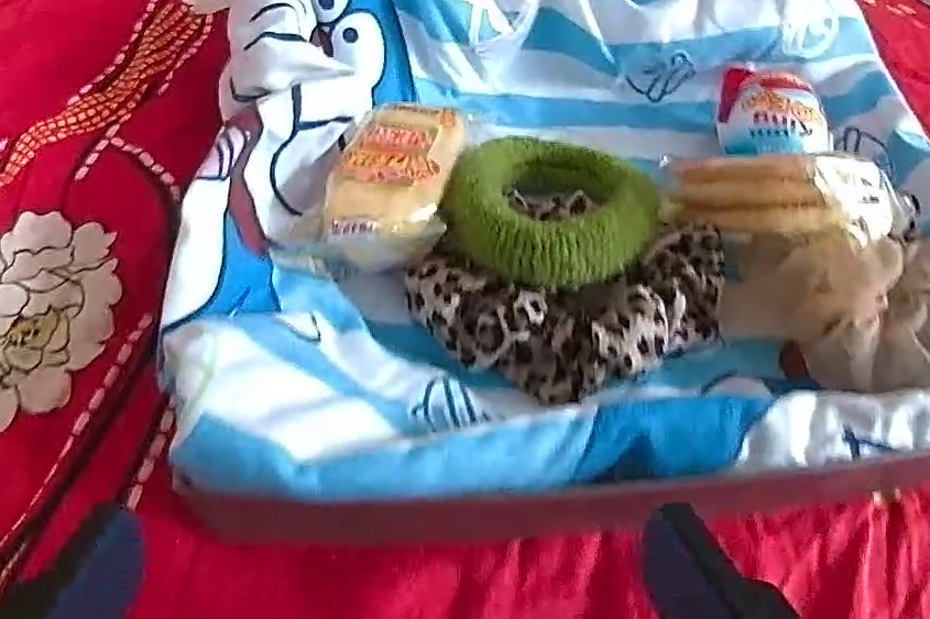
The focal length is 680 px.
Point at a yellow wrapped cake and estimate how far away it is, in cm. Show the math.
Position in the image: (390, 187)
Edges: (330, 169), (441, 200)
Apparent size = √((441 - 330)² + (200 - 169)²) = 115 px
Real size ≈ 3.7 cm
Distance from the camera = focal length × real size / apparent size = 680 × 3.7 / 115 = 21.9 cm
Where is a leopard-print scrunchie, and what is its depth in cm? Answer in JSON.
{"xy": [569, 319], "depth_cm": 19.3}
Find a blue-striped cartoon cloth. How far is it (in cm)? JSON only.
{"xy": [299, 429], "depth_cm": 14.5}
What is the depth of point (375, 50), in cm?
26.3
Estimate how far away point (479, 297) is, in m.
0.20
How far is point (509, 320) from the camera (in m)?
0.19
